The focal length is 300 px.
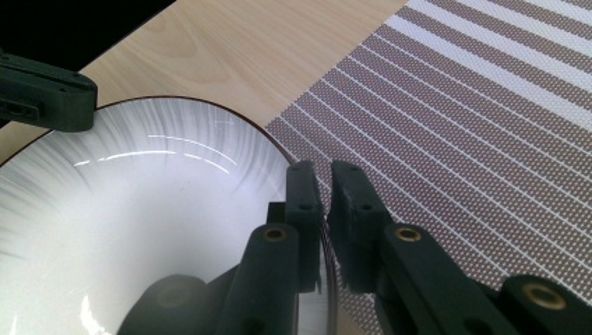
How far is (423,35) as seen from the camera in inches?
7.93

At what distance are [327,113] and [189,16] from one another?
0.160m

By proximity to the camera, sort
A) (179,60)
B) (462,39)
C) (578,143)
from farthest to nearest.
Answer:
(179,60)
(462,39)
(578,143)

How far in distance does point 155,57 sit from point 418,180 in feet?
0.708

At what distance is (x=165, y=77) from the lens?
0.229 metres

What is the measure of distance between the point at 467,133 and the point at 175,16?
9.67 inches

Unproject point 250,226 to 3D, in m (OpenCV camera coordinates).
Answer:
(-0.022, 0.029, 0.146)

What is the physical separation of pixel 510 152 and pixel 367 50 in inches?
4.18

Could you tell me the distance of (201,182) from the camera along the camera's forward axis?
163 millimetres

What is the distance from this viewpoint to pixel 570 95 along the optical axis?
0.166 metres

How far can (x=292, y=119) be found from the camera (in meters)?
0.191

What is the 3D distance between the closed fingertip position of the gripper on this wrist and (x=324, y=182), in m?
0.058

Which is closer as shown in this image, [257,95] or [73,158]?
[73,158]

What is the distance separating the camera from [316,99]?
7.66 inches

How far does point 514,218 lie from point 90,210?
220 millimetres

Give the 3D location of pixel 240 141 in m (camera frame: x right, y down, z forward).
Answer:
(-0.027, -0.012, 0.148)

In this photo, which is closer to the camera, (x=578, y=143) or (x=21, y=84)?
(x=21, y=84)

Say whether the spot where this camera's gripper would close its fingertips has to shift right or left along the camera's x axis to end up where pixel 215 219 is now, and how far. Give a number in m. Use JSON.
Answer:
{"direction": "left", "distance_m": 0.050}

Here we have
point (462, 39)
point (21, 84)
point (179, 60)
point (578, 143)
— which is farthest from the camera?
point (179, 60)

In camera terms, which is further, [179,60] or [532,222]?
[179,60]

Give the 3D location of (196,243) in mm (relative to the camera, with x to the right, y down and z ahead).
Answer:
(-52, 40, 158)

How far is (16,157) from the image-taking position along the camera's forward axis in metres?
0.147

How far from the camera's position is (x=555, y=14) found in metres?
0.190

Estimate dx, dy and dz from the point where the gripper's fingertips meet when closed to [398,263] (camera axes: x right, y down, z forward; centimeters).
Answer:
(1.2, 1.3, -5.0)

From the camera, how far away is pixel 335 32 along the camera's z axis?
21.7cm

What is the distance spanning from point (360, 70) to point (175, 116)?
0.119m

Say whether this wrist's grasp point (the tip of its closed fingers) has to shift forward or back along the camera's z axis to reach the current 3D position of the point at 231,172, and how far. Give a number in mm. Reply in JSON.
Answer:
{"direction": "forward", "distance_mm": 44}
